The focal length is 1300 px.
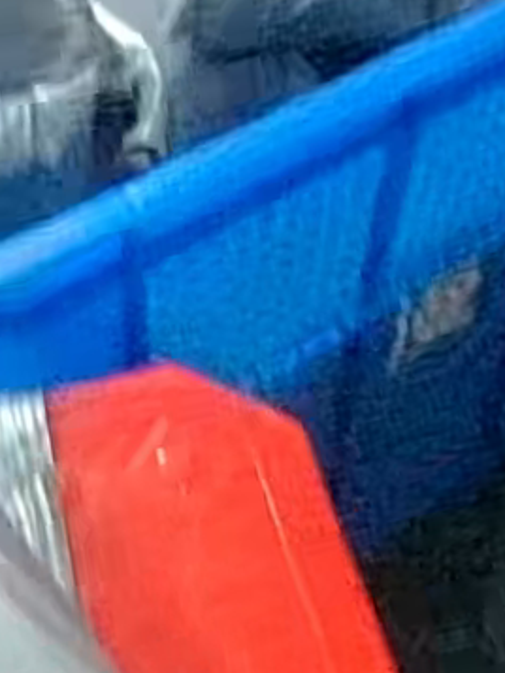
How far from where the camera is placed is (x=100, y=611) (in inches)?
17.41

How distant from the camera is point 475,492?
1.01 m

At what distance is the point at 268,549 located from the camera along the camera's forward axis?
46.2 centimetres

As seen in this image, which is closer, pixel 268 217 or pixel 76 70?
pixel 268 217

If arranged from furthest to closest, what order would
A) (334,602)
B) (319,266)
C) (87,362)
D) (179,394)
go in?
(319,266) → (87,362) → (179,394) → (334,602)

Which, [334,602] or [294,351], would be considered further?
[294,351]

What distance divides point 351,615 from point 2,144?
0.34 metres

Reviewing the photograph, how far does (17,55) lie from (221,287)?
19.0cm

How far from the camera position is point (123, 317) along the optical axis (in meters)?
0.58

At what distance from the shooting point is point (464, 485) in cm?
99.9

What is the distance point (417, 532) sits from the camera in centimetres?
96.4

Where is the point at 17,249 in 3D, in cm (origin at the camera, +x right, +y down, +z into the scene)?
(-9.5, -3.5, 52.2)

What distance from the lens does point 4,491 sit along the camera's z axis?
1.515 ft

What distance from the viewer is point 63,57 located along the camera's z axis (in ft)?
2.34

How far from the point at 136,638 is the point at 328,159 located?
0.27 meters

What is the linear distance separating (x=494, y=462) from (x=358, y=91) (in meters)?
0.49

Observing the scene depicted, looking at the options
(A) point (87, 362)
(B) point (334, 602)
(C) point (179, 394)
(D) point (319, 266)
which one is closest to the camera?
(B) point (334, 602)

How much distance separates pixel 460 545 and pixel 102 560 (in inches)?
23.05

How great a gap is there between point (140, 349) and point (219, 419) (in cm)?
12.3

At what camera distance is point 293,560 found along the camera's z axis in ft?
1.51

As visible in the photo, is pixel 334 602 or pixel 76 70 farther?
pixel 76 70

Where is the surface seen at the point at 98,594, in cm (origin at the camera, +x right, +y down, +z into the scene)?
(-5.3, 8.9, 44.6)

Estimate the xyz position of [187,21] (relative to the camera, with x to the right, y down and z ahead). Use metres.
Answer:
(-0.036, -0.175, 0.720)
